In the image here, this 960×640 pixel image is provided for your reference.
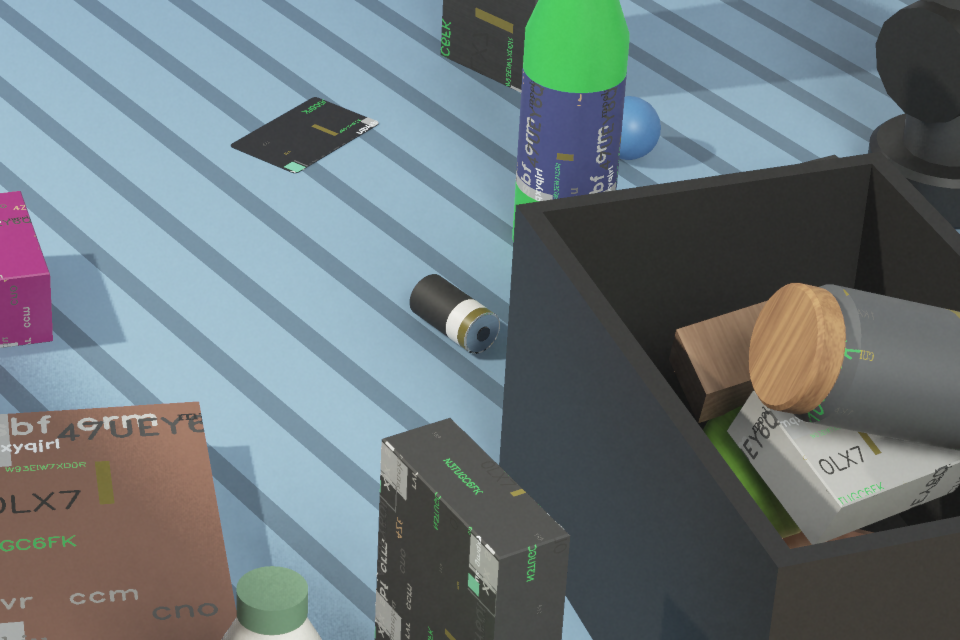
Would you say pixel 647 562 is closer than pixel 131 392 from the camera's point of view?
Yes

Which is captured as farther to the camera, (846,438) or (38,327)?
(38,327)

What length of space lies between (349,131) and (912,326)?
604mm

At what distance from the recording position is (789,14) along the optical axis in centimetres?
192.8

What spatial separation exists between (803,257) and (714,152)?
1.125 feet

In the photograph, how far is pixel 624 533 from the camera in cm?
128.0

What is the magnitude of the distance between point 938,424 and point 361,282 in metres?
0.460

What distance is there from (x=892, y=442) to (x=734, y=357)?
0.280 ft

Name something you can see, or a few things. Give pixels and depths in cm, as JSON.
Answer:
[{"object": "jar", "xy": [860, 362], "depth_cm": 121.3}, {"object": "battery", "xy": [454, 313], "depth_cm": 154.2}]

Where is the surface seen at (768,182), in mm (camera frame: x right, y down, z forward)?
(145, -69, 1389)

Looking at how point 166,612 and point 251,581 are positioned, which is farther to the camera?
point 166,612

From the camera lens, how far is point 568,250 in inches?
51.96

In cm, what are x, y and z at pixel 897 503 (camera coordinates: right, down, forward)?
(19.4, 8.5, 128.7)

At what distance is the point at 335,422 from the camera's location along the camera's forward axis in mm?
1486

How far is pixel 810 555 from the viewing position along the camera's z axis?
112.8 cm

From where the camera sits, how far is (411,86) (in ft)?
5.946

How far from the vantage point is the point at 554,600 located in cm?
116.2

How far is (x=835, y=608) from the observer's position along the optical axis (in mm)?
1144
